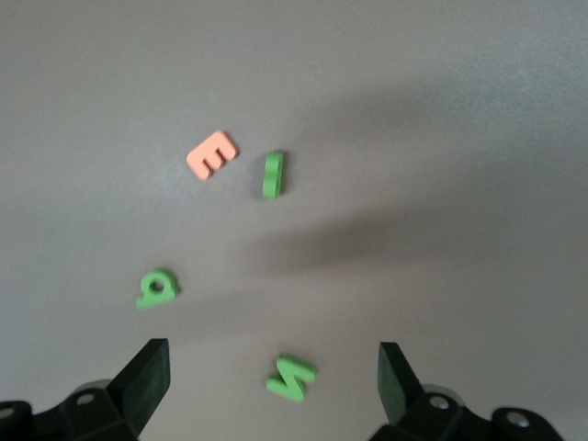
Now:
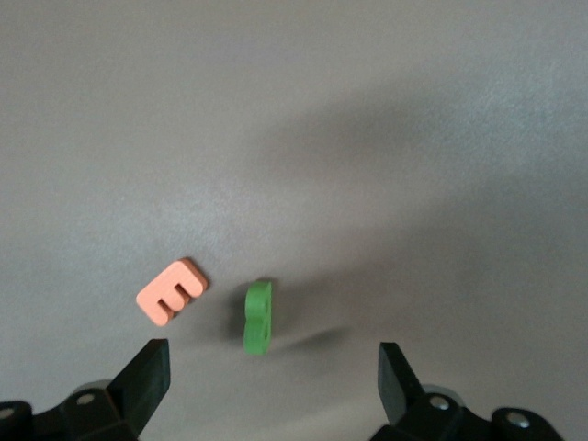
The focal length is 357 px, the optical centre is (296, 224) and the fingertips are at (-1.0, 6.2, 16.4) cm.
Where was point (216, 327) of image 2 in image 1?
[241, 185]
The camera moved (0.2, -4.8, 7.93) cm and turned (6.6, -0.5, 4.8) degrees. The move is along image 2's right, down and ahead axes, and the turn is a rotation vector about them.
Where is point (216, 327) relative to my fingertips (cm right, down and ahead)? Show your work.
Match in image 1: (241, 185)
Lens distortion: small
With the camera's turn undone = (241, 185) rotated by (-6.6, 0.5, -4.8) degrees = (243, 231)
Shift in y = 231 - 327 = -96 px
Pixels from centre = 231 - 224 = 7 px
Depth = (focal length × move down - pixels from centre × move ahead) / shift = (357 × (-4.8) - 7 × 7.93) / (-96) = (-1713.6 - 55.51) / (-96) = -1769.11 / (-96) = 18.4 cm
Right of the camera = (x - centre x) × depth / focal length = (216 - 296) × 18.4 / 357 = -4.1 cm
Down from the camera = (y - centre y) × depth / focal length = (327 - 224) × 18.4 / 357 = 5.3 cm
Offset = (right, down, depth) - fingertips = (-4.1, 5.3, 18.4) - (-1.0, 6.2, 16.4) = (-3.1, -0.9, 2.0) cm
Would closing now pinch that exact spot? no
